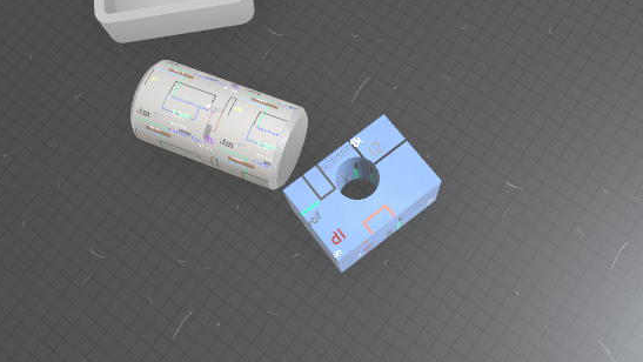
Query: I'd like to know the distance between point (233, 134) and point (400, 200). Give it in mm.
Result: 128 millimeters
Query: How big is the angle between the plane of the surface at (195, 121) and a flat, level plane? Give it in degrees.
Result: 22°
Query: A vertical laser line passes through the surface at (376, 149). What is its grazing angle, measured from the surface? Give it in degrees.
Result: 90°
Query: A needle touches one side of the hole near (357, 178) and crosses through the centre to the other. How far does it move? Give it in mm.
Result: 31 millimeters
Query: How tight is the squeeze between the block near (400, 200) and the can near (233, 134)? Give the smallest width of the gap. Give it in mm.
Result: 12 millimeters
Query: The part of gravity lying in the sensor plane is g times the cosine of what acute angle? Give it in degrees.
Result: 74°
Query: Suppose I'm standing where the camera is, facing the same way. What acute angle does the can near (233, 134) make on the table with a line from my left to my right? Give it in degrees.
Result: 22°
